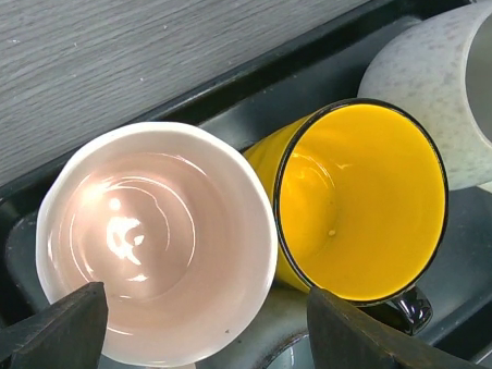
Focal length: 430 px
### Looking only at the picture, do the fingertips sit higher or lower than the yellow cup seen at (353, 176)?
The fingertips are lower in the picture.

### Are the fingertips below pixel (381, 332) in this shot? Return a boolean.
False.

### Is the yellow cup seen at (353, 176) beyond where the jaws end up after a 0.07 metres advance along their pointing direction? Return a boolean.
True

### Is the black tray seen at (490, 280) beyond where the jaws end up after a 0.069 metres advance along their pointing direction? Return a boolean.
True

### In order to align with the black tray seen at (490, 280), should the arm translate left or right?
Hmm, right.

